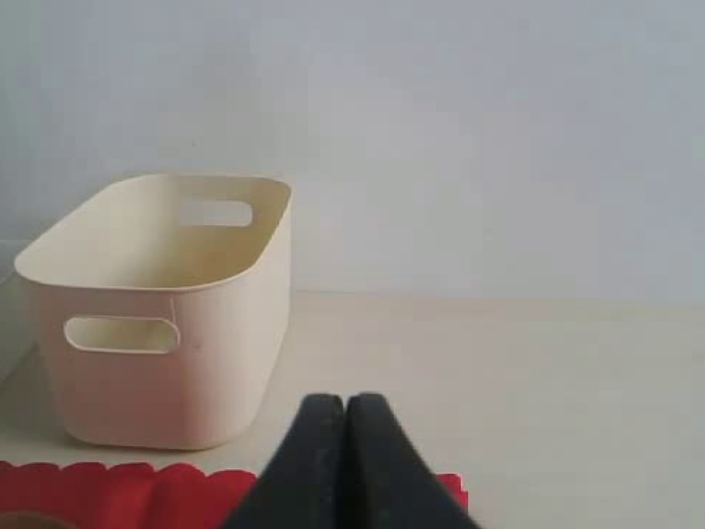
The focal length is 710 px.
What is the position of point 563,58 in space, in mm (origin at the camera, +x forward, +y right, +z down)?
(639, 187, -183)

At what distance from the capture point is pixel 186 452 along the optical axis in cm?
53.9

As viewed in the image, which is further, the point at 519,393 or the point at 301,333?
the point at 301,333

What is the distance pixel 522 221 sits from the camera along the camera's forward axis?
0.715 metres

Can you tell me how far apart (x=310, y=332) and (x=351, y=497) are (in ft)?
1.954

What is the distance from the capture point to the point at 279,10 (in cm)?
64.4

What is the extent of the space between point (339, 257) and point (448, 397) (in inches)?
8.51

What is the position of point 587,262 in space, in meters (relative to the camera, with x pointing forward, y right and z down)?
(0.727, 0.237, -0.002)

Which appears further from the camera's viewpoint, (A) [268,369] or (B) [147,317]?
(A) [268,369]

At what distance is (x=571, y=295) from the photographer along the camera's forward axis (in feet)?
2.449

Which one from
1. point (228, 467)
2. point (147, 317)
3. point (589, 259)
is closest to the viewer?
point (147, 317)

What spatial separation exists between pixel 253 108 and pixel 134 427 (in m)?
0.321

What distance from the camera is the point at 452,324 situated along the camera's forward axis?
0.706 metres

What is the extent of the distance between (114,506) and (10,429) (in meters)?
0.142

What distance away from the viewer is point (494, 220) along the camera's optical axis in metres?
0.717

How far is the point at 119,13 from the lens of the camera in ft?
2.163

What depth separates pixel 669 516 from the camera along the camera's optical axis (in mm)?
480

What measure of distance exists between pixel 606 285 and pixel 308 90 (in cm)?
35.8

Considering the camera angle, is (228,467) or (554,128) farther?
(554,128)

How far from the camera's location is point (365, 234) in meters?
0.739

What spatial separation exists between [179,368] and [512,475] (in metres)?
0.246

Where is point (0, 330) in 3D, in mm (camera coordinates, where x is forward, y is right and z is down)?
(609, -298, 56)

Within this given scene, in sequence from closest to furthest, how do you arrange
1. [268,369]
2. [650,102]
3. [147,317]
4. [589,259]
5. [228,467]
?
[147,317] < [228,467] < [268,369] < [650,102] < [589,259]
